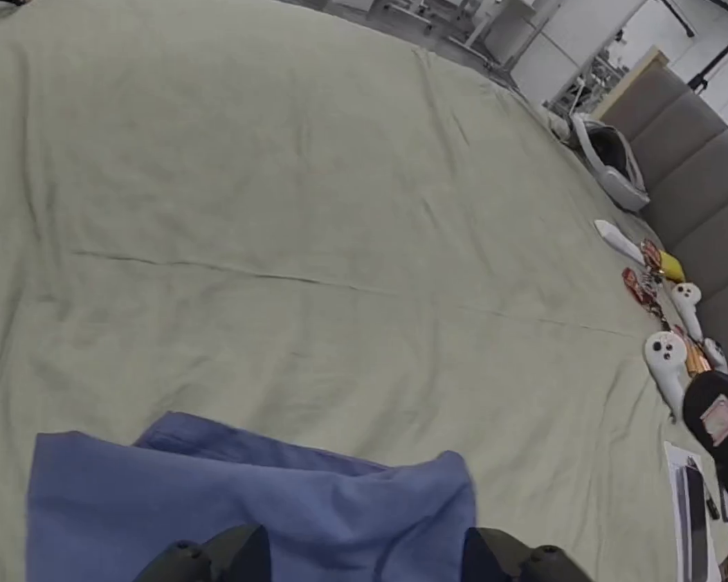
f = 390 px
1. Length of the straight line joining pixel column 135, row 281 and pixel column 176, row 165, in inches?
4.9 inches.
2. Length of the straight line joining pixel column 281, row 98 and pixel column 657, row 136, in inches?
37.0 inches.
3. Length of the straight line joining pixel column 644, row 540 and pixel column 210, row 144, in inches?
23.0 inches.
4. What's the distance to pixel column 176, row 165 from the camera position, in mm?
303 millimeters.
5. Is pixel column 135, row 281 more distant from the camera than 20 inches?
No.
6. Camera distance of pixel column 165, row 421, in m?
0.187 meters.
